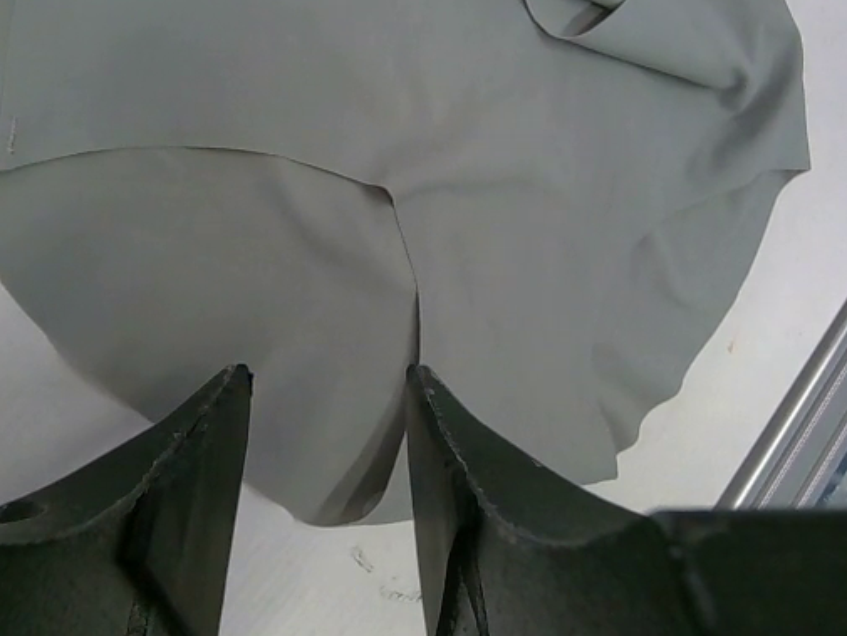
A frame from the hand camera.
The underwear at (x=371, y=62) is located 0.092 m from the end effector's fingertips.
